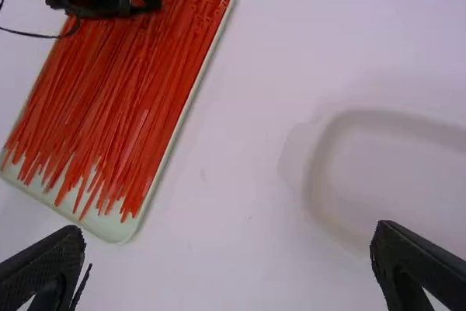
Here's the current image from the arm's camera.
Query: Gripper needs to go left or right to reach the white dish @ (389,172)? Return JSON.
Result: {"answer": "right"}
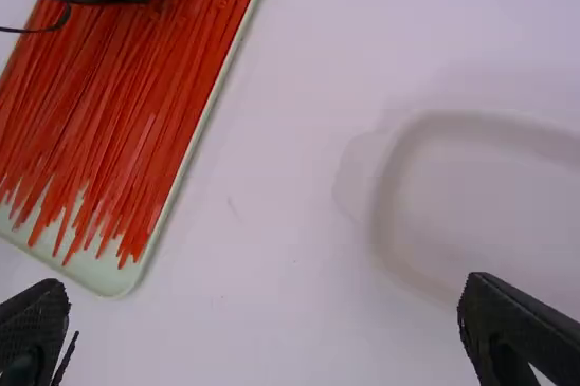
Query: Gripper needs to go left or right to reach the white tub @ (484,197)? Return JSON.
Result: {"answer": "right"}
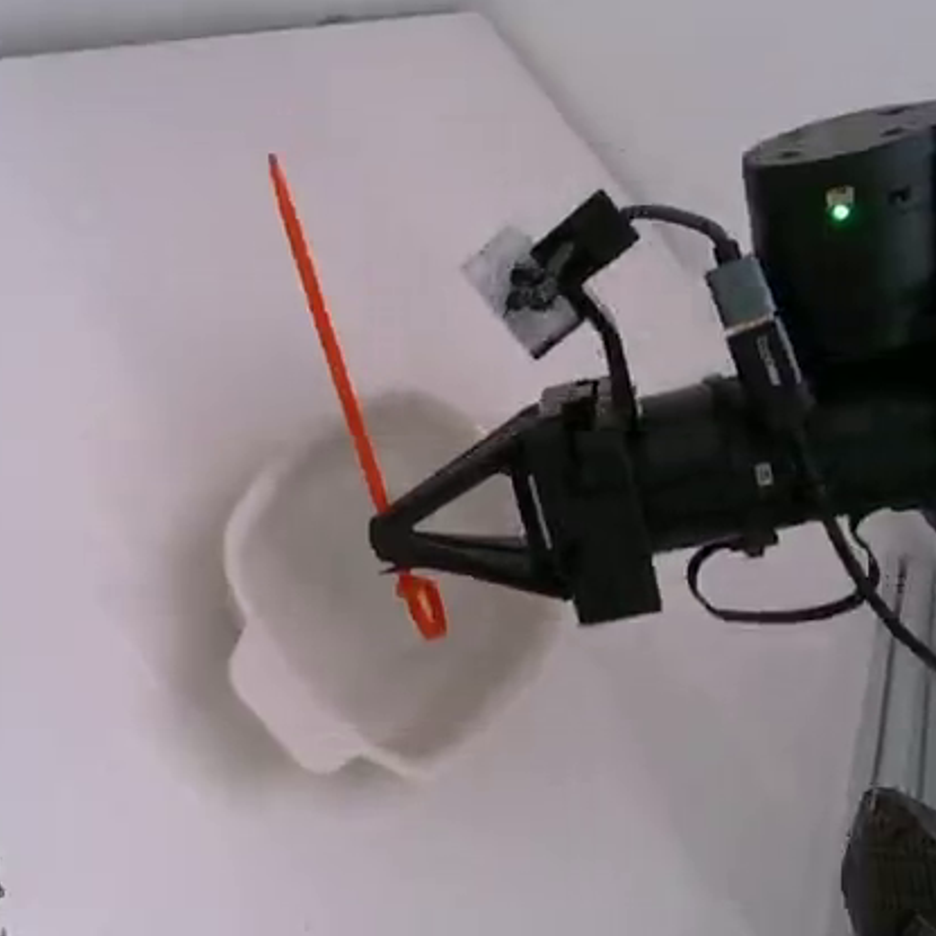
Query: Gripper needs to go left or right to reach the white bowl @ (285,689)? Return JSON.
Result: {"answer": "left"}
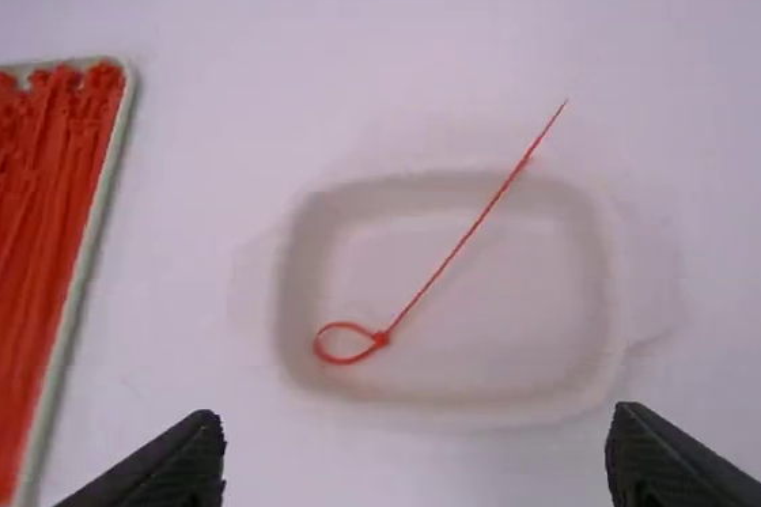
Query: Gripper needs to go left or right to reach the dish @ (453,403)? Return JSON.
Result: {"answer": "right"}
